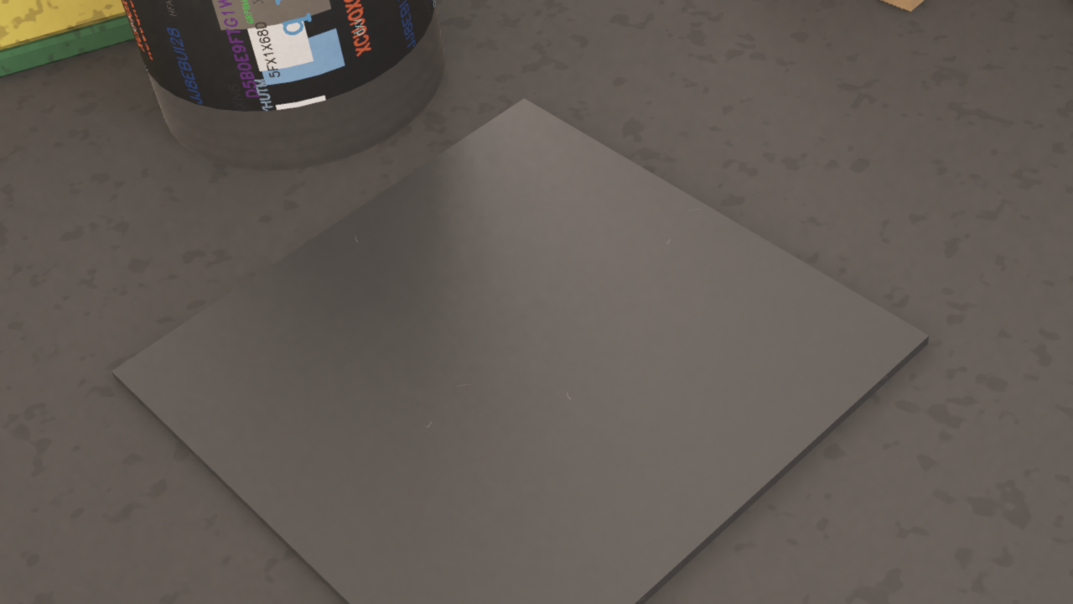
The segment joining pixel (242, 557) and the tile at (517, 377) has a length of 52 mm.
Of the tile at (517, 377) and pixel (320, 147), the shallower in depth is the tile at (517, 377).
From where the picture was taken, pixel (711, 224) is about 256 mm away.
The z-distance from the camera to pixel (340, 25) is 263 mm.
The estimated depth of pixel (415, 264) from the camera is 256 mm.
Depth-wise, of pixel (793, 210) and pixel (242, 557), the nearer is pixel (242, 557).
Seen from the camera, pixel (588, 176) lies at a depth of 268 mm.
